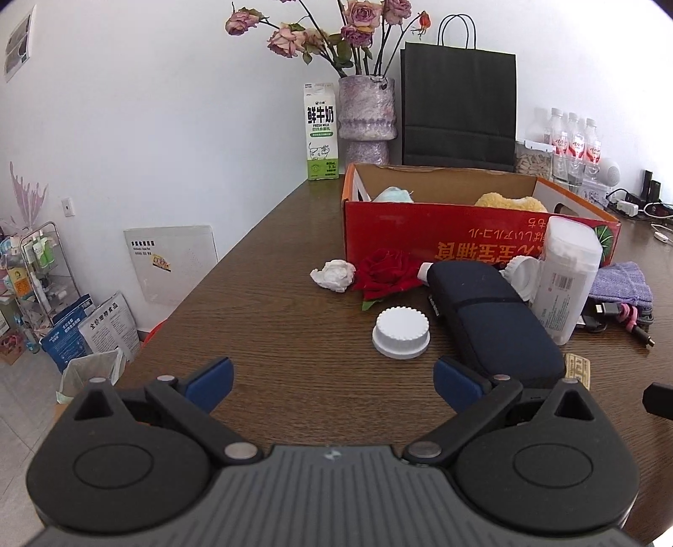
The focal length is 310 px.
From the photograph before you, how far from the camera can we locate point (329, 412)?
16.9cm

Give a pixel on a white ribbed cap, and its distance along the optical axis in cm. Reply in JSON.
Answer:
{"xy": [401, 333], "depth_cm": 20.2}

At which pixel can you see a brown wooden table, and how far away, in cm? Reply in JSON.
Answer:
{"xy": [269, 295], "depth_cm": 28.0}

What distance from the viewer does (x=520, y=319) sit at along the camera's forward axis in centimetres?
18.5

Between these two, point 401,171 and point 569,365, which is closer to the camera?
point 569,365

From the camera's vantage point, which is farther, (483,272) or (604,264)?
(604,264)

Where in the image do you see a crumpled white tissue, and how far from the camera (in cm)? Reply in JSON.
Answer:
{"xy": [335, 274], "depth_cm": 27.4}

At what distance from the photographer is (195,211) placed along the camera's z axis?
3.018 feet

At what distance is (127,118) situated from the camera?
0.78 meters

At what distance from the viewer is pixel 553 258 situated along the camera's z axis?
0.18 meters

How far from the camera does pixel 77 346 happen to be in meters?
1.02

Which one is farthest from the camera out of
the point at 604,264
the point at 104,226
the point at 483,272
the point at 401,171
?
the point at 104,226

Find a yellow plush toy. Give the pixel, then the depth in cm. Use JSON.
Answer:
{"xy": [511, 201], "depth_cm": 34.1}

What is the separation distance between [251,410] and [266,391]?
1.7 cm

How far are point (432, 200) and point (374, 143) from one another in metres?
0.24

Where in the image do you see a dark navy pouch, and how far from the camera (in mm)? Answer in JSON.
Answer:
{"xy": [488, 316], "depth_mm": 187}

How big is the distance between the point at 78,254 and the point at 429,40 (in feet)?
5.30

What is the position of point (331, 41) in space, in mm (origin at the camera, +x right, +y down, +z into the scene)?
(-5, -506, 523)

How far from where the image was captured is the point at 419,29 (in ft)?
1.35

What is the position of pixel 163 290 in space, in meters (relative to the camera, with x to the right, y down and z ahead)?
(-0.671, 0.034, 1.109)

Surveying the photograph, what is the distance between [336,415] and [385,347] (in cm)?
5.9

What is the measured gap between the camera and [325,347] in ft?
0.72
